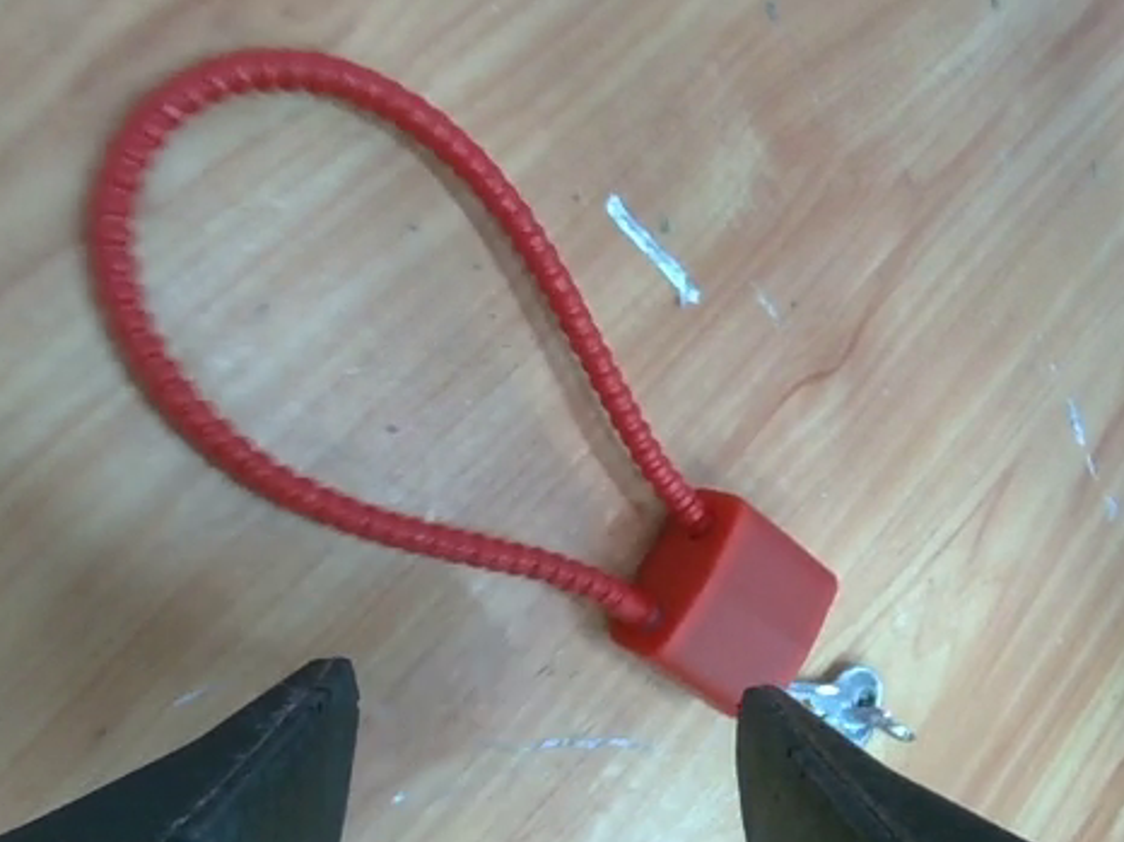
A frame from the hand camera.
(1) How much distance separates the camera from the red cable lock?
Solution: 18.2 cm
